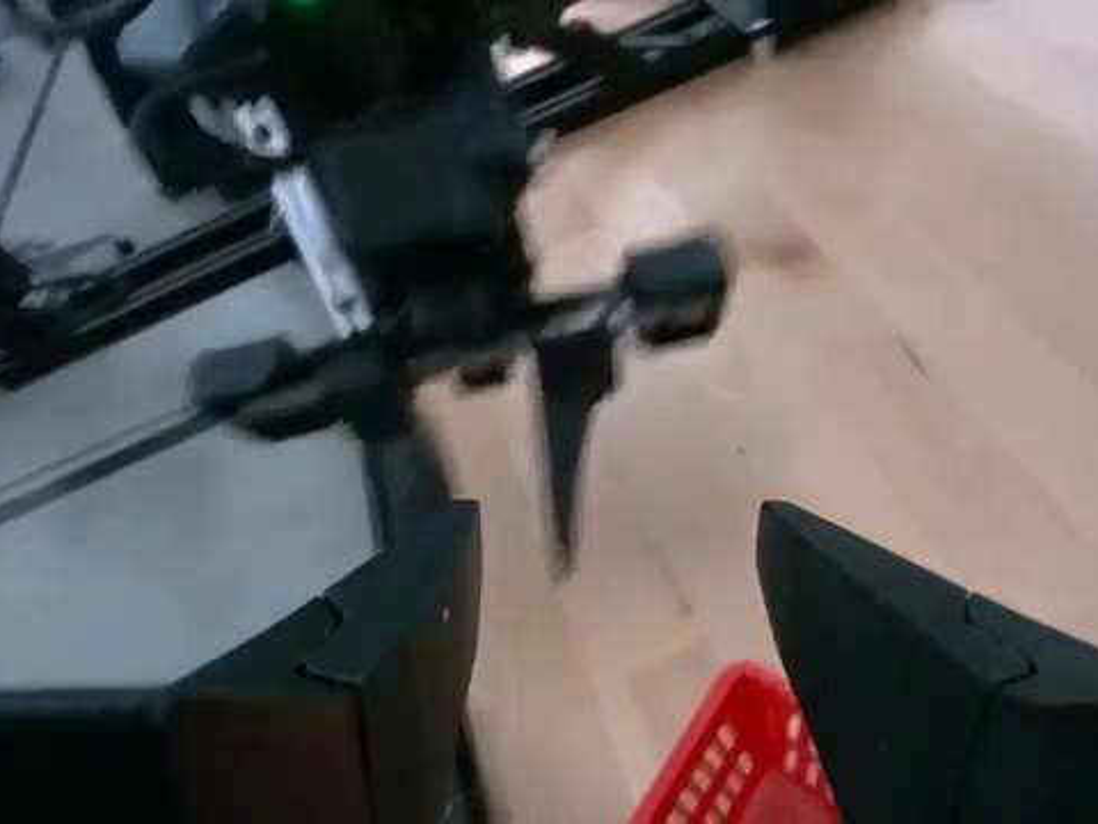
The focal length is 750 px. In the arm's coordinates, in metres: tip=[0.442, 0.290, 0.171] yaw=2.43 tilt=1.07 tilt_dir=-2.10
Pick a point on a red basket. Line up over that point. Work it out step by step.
Red basket: at (742, 777)
Where the gripper would land: (769, 786)
Offset right in the image ≈ -0.008 m
Offset up in the image ≈ 0.001 m
Image right, in the arm's axes = (cos(yaw), sin(yaw)) = (cos(2.43), sin(2.43)) = (-0.757, 0.653)
Image up, in the arm's axes = (-sin(yaw), cos(yaw)) = (-0.653, -0.757)
Move = offset right × image right + offset up × image up = -0.008 × (-0.757, 0.653) + 0.001 × (-0.653, -0.757) = (0.005, -0.006) m
Target = tip + move = (0.442, 0.290) + (0.005, -0.006) = (0.447, 0.284) m
Length of the move = √(0.005² + (-0.006)²) = 0.008 m
Lined up before moving (within 0.02 m)? 0.008 < 0.02, so yes
